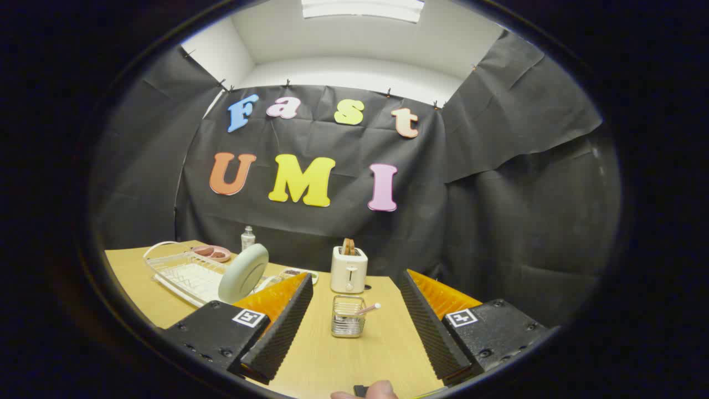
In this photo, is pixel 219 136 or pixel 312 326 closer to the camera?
pixel 312 326

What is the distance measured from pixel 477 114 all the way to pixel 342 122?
0.814 meters

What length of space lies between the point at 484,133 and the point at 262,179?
1213mm

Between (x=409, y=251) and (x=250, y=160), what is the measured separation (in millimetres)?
1096

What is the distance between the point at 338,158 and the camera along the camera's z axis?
3.165 ft

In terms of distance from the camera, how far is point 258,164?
0.873 metres

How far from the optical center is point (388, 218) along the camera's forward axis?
97.4cm

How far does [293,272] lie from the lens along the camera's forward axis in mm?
653

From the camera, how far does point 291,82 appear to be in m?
1.039

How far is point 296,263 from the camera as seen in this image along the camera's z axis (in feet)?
2.780

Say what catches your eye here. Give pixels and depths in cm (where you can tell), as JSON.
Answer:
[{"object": "white toaster", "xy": [349, 269], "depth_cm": 55.4}, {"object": "pink-handled spoon", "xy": [368, 309]}, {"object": "pale round plate", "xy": [243, 272]}, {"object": "small flat dish", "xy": [296, 271]}, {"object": "pink dish", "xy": [217, 255], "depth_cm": 57.8}, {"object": "white wire dish rack", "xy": [183, 271]}]

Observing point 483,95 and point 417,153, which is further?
point 417,153

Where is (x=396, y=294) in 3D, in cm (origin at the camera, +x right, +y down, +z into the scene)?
(12.9, 36.4, 54.2)

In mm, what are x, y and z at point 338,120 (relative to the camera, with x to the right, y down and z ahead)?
(-133, -594, 990)

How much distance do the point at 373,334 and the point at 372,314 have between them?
0.344ft

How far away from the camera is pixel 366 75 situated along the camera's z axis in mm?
1150

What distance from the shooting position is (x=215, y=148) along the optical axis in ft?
2.664

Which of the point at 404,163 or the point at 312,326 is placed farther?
the point at 404,163
